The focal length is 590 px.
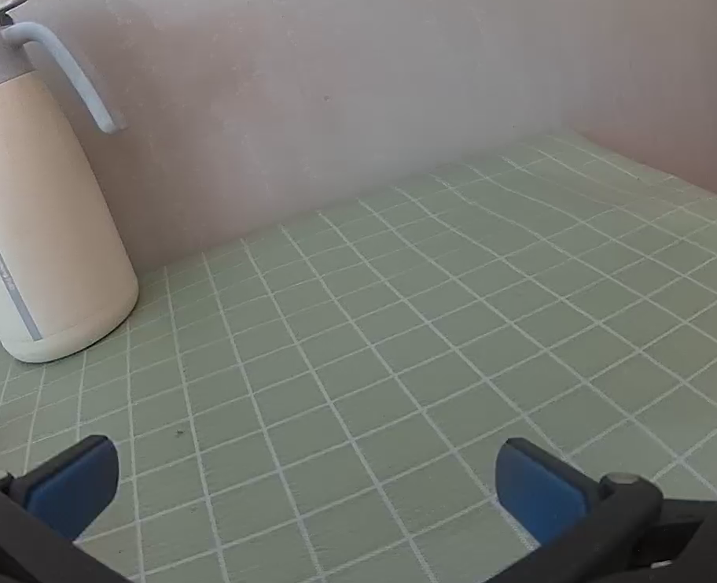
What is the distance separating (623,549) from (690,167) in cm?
76.0

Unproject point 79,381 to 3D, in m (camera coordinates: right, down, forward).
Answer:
(-0.185, 0.060, 0.356)

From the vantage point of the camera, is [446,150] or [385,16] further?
[446,150]

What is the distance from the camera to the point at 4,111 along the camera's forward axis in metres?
0.325

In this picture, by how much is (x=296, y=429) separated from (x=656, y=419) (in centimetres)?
16.6

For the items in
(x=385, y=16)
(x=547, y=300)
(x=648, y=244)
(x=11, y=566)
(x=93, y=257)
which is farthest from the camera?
(x=385, y=16)

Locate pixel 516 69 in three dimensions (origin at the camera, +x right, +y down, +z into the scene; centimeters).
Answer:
(16.4, -22.5, 55.3)

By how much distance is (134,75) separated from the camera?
444 mm

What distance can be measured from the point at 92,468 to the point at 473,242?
0.332 m

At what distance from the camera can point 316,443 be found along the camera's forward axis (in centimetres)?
26.4

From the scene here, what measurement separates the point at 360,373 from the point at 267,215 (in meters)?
0.264

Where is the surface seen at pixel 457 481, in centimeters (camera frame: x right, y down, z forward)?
(4.1, 7.6, 22.5)

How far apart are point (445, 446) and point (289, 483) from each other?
0.227ft

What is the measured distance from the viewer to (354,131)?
0.525 meters

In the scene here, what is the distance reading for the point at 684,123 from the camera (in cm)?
65.2

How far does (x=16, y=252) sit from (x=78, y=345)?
82 millimetres

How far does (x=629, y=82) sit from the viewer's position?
0.602m

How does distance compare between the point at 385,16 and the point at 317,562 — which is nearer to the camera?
the point at 317,562

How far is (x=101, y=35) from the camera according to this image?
422mm

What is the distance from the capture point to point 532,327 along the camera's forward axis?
0.303 m

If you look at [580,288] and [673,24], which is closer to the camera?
[580,288]

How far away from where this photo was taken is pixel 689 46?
61.4 cm

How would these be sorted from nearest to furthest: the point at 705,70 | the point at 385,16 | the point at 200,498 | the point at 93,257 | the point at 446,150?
the point at 200,498 → the point at 93,257 → the point at 385,16 → the point at 446,150 → the point at 705,70
